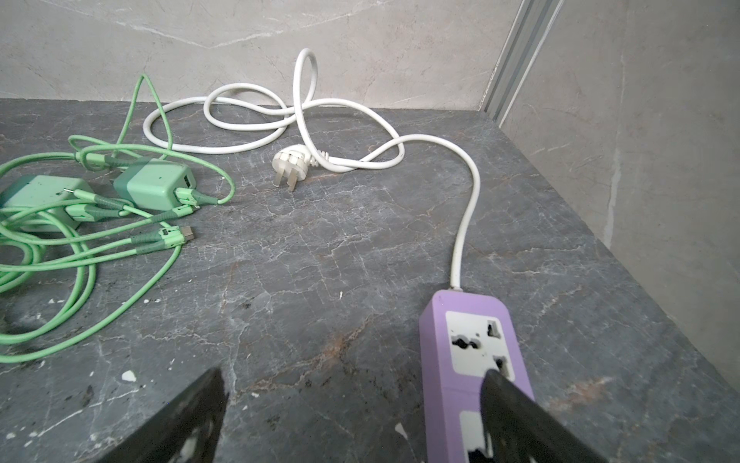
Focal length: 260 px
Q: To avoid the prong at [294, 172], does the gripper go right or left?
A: Right
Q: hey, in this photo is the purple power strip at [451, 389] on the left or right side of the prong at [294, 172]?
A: Right
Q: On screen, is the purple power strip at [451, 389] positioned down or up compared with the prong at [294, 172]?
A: Down
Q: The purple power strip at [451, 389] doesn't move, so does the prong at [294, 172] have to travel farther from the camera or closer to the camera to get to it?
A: Closer
